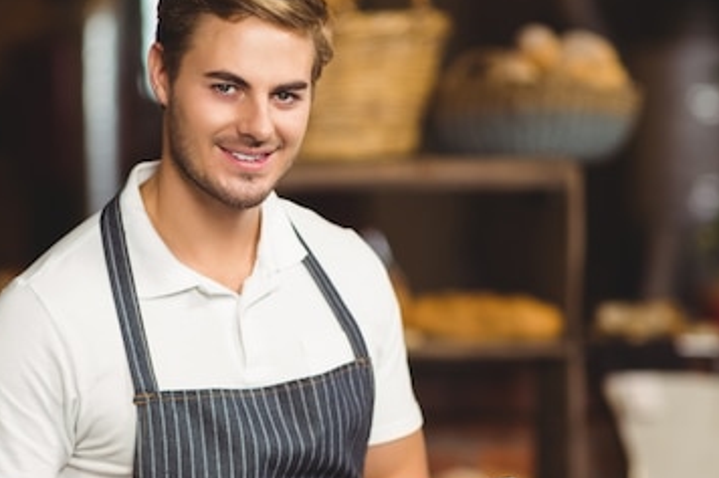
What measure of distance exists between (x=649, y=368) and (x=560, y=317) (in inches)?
11.8

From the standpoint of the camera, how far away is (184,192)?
7.32ft

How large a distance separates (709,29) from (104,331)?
3.74 meters

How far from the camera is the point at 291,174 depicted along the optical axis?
3875 millimetres

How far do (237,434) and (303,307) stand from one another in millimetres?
215

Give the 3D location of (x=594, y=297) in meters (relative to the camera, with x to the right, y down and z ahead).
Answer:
(0.75, 0.19, 5.74)

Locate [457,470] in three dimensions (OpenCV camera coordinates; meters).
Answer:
(0.23, 0.54, 4.13)

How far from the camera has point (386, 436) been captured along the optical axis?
7.80ft

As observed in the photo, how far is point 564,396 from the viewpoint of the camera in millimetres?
4177

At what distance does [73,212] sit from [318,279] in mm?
4601

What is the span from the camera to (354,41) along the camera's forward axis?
3.88 metres

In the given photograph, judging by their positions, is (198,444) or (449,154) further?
(449,154)

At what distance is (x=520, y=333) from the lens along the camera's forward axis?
406 centimetres

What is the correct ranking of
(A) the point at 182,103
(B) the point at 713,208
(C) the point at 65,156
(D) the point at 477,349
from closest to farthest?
(A) the point at 182,103
(D) the point at 477,349
(B) the point at 713,208
(C) the point at 65,156

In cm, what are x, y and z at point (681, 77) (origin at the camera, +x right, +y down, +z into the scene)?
(96, -48, 545)

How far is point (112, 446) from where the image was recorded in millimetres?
2127

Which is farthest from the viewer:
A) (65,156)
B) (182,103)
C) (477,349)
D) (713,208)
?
(65,156)

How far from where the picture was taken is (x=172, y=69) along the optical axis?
2.15m

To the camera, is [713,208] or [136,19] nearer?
[713,208]

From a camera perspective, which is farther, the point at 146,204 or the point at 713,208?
the point at 713,208

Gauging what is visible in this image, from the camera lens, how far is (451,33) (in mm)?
6491

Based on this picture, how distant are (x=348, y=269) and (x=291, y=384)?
0.22m

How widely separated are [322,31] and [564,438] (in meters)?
2.18
